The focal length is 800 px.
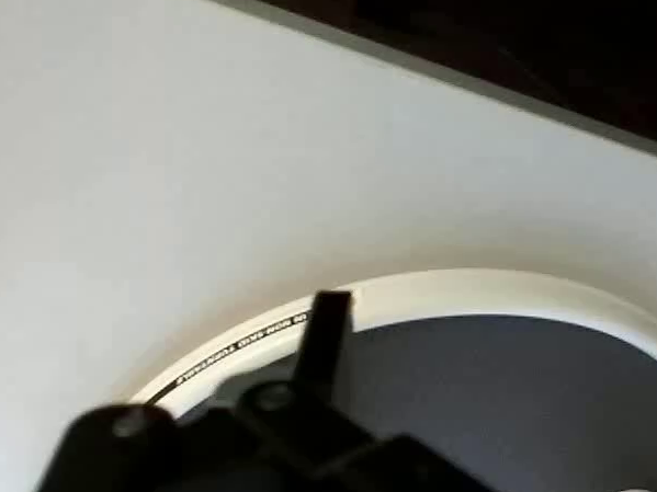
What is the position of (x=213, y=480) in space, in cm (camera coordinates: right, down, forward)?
(-1.6, 3.2, 11.3)

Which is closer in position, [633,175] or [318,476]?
[318,476]

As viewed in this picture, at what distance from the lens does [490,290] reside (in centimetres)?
41.5

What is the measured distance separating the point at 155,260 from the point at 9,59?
0.364ft

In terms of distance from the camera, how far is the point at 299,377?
4.94 inches

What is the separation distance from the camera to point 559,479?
1.630 feet

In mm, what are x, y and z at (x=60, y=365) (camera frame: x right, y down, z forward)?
(-134, 60, 424)

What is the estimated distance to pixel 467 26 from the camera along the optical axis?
4.676ft

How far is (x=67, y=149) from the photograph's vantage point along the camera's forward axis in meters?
0.37

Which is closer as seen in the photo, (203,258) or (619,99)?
(203,258)

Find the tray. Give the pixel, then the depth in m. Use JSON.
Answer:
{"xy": [521, 390], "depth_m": 0.456}

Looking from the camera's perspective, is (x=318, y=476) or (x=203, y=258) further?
(x=203, y=258)

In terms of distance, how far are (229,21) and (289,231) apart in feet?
0.35

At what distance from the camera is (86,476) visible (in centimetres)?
10.0

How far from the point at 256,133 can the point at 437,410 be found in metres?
0.19

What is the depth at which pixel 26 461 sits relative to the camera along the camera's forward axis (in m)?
0.45

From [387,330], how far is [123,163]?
0.15 m

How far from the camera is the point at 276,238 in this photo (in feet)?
1.33
